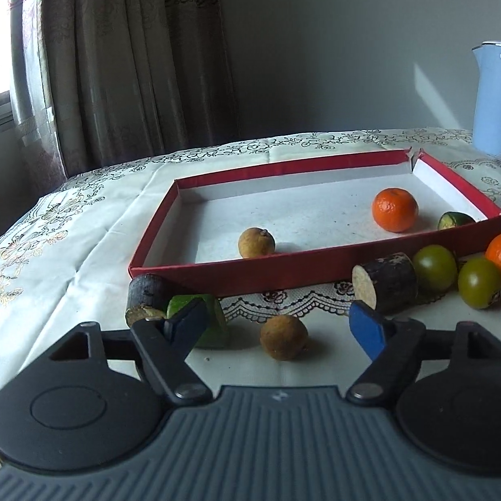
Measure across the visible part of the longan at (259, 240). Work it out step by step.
Actual size ≈ 2.9 cm
Opposite edges: (237, 245), (273, 238)
Size in pixels = √((273 - 237)² + (245 - 238)²) = 37 px
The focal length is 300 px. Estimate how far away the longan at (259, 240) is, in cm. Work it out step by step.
Distance from the camera = focal length × actual size / size in pixels = 300 × 2.9 / 37 = 23.5 cm
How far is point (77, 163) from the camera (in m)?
0.633
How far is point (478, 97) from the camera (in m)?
0.465
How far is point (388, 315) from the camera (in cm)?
18.6
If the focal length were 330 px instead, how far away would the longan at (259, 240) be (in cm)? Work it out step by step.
Distance from the camera = focal length × actual size / size in pixels = 330 × 2.9 / 37 = 25.9 cm
